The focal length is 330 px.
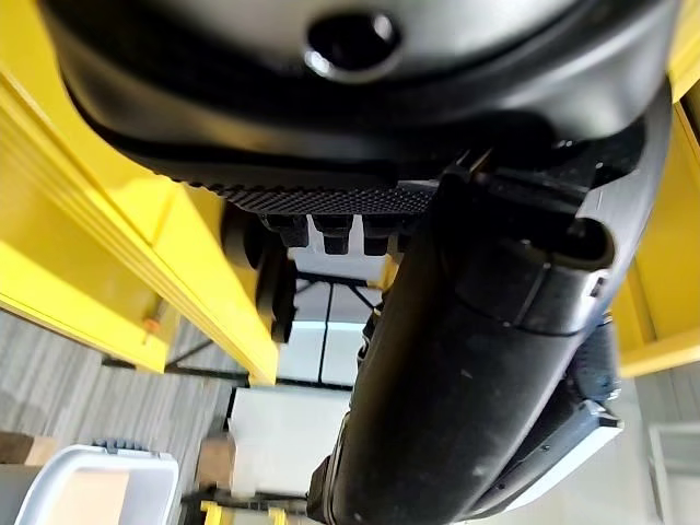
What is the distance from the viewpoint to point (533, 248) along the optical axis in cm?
5.5

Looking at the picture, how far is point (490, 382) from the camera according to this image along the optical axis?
0.066 m

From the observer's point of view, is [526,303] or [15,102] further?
[15,102]

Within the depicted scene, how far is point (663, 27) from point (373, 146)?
3.9 cm

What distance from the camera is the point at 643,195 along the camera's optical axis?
0.211 feet

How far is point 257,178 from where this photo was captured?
0.066 m

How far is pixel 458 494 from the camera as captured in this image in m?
0.082

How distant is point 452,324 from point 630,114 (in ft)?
0.141

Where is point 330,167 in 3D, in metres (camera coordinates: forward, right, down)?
(0.060, -0.006, -0.020)

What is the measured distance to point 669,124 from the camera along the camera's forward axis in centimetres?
6.0

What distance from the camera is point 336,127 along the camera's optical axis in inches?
2.02

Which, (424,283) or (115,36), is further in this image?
(424,283)

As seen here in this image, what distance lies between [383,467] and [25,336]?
111.7 centimetres

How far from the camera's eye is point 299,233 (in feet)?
0.441

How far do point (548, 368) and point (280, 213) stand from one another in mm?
84

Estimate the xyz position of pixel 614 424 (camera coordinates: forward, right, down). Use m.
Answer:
(0.158, 0.120, 0.071)

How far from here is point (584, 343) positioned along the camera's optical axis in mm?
161

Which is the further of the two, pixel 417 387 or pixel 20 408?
pixel 20 408

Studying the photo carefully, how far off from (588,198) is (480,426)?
50 mm

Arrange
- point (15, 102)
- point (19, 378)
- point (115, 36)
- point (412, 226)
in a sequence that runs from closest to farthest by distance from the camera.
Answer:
point (115, 36) → point (412, 226) → point (15, 102) → point (19, 378)

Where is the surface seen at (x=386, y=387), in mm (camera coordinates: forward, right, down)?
(76, 5, 26)

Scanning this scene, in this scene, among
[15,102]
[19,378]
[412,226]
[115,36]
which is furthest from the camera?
[19,378]

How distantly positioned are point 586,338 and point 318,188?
0.509 ft
